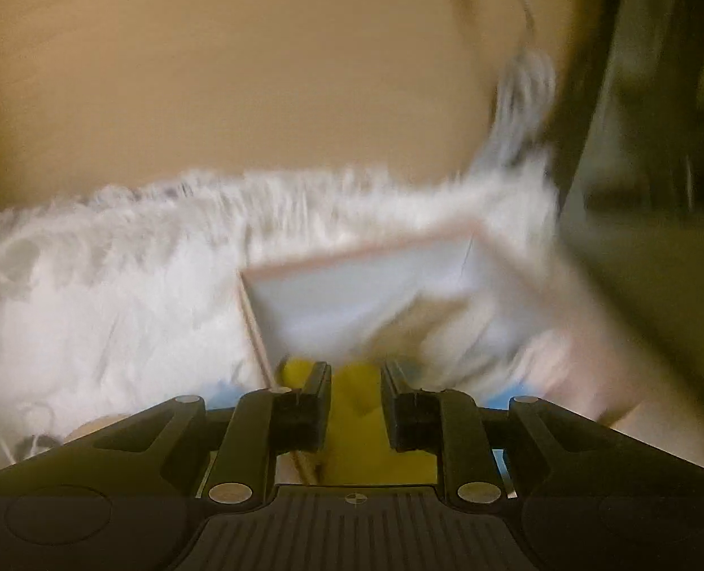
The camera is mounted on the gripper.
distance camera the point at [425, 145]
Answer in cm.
36.5 cm
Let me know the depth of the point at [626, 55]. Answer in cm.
26.7 cm
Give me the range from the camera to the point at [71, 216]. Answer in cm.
22.0 cm
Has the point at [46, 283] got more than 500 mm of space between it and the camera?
nope
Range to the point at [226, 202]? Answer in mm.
271 mm
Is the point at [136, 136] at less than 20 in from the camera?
yep
